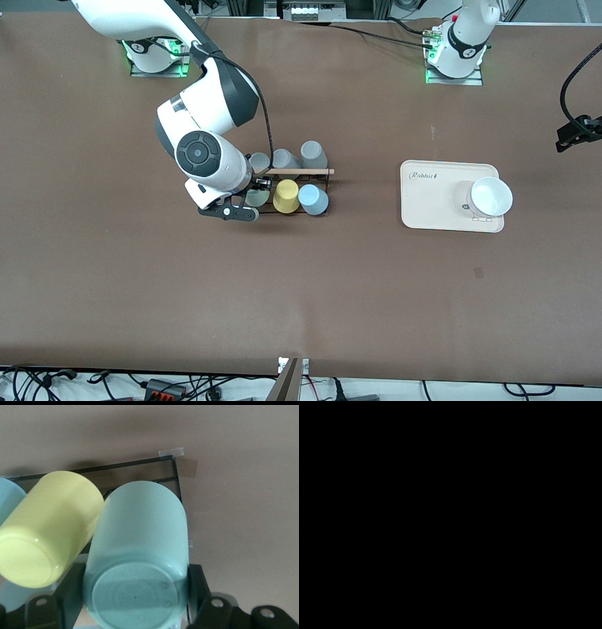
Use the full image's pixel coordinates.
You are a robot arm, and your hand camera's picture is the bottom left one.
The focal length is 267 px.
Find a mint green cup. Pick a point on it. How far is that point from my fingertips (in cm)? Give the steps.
Where the fingertips would meet: at (138, 577), depth ~ 16.4 cm
Mint green cup: at (137, 579), depth ~ 13.2 cm
Ahead = object depth - fingertip depth = 13.2 - 16.4 = -3.2 cm
Right of the fingertips ~ 0.1 cm
Down from the fingertips ~ -1.0 cm
Straight-line distance = sqrt(ahead**2 + right**2 + down**2) = sqrt((-3.2)**2 + 0.1**2 + (-1.0)**2) = 3.4 cm
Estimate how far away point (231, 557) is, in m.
0.37
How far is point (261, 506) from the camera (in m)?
0.34
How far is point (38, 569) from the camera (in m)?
0.19
